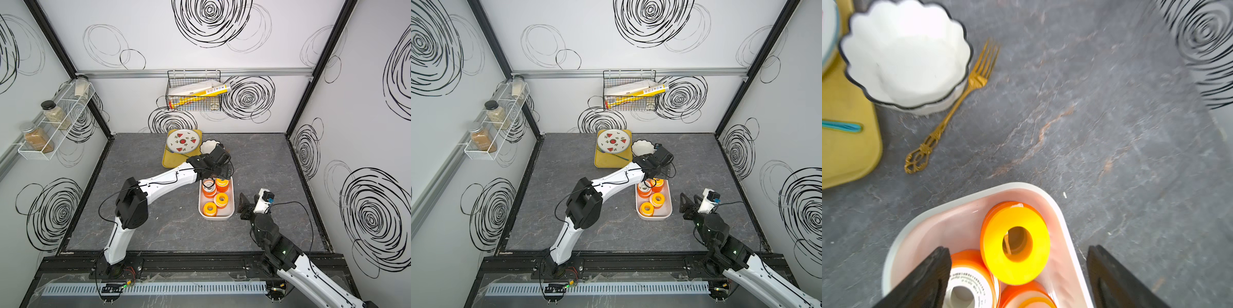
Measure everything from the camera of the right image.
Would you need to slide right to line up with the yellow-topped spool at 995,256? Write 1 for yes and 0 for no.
0
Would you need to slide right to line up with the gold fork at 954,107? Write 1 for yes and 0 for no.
0
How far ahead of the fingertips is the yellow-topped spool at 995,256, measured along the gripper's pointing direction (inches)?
1.3 in forward.
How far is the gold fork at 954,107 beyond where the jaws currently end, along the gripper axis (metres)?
Around 0.177 m to go.
